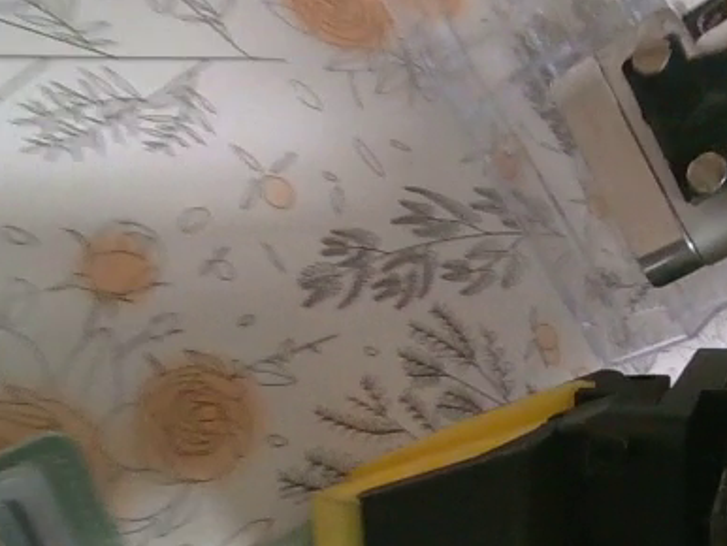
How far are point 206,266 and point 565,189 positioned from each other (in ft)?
0.471

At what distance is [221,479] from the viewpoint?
162 millimetres

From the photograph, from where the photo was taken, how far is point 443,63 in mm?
251

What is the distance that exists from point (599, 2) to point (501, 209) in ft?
0.275

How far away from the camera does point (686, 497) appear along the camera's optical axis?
0.104 metres

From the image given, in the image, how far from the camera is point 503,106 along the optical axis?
0.261 meters

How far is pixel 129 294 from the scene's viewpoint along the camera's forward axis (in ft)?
0.543

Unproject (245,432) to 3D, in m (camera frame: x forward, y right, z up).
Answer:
(0.169, -0.027, -0.037)

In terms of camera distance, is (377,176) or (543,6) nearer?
(377,176)

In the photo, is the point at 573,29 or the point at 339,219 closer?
the point at 339,219

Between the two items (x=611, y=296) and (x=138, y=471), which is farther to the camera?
(x=611, y=296)

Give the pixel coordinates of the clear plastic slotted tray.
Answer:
(533, 6)

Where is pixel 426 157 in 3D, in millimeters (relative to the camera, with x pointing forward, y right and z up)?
(232, 20, 36)

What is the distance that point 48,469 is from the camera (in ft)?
0.457

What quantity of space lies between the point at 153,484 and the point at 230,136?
0.090m

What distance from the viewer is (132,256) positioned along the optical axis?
16.9cm

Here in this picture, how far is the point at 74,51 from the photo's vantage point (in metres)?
0.179
